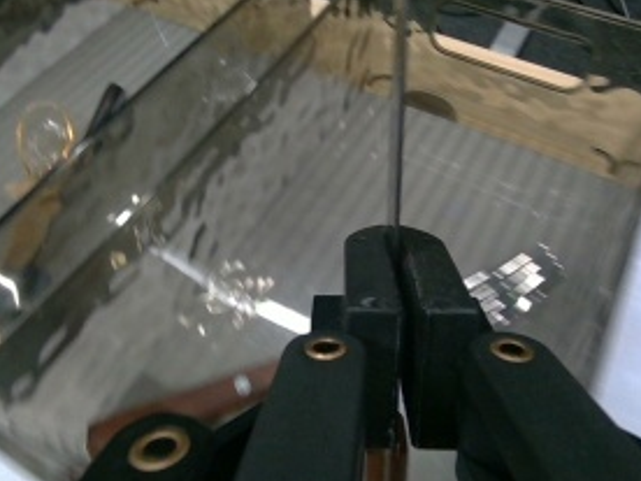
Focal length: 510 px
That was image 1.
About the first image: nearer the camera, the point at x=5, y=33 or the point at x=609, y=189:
point at x=609, y=189
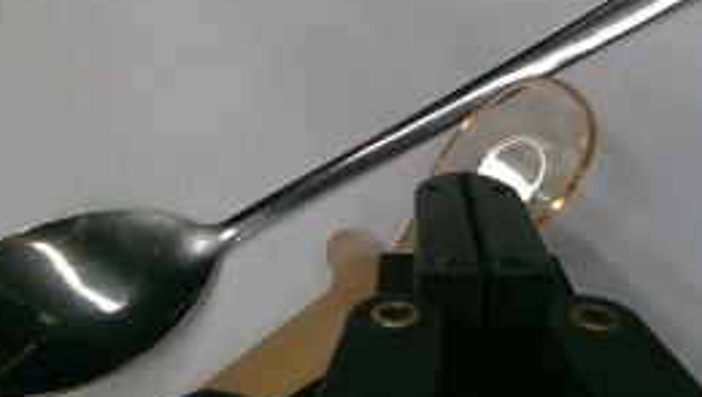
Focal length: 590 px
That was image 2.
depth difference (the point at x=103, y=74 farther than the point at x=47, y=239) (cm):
2.8
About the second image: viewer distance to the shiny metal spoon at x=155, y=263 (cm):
12.3
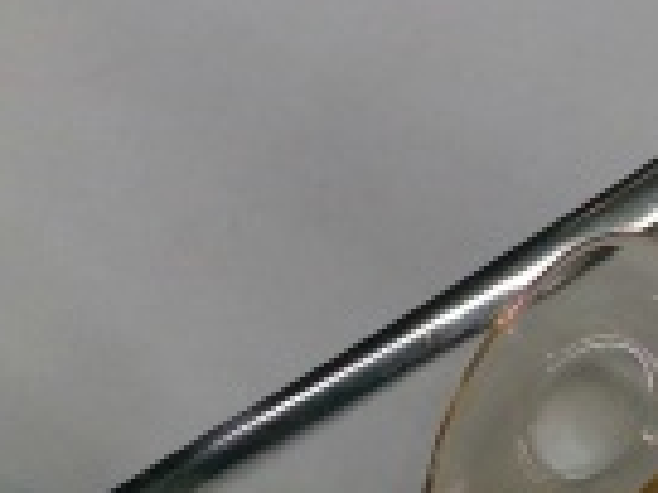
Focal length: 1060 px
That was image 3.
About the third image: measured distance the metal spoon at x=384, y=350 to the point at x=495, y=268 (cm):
1.9
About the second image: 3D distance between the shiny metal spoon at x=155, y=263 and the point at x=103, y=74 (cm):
5.5
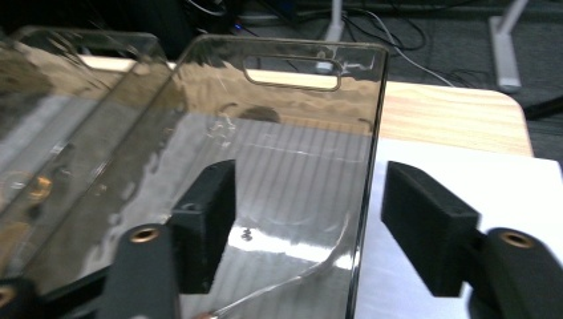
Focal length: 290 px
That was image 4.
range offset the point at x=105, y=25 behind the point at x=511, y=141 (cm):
99.8
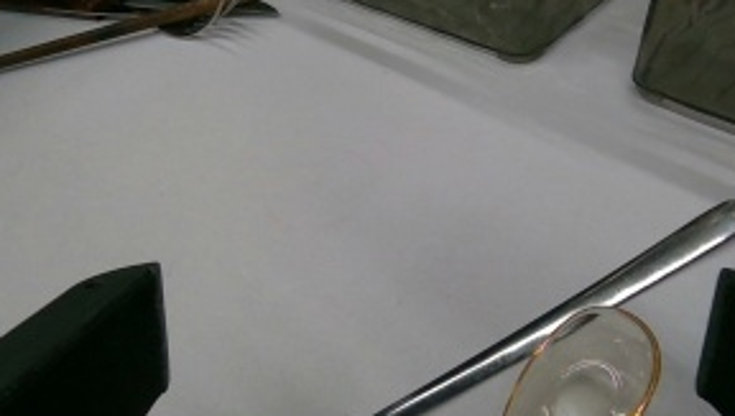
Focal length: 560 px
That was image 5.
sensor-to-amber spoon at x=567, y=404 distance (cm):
12.6
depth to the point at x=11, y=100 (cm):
27.2
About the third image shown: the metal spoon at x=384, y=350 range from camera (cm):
13.9
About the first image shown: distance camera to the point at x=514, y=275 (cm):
23.1
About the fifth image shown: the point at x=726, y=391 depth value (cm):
8.0
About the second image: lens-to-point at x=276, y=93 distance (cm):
14.0
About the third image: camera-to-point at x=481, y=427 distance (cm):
13.2
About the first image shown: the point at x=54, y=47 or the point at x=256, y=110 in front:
point at x=256, y=110
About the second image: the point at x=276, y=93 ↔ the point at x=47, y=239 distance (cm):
5.7
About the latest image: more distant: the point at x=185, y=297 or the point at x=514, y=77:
point at x=514, y=77
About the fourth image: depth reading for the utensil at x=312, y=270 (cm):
19.1
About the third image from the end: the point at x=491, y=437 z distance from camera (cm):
13.1
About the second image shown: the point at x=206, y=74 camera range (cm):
14.5
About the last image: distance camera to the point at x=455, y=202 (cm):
17.7
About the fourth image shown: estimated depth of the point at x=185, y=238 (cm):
7.1
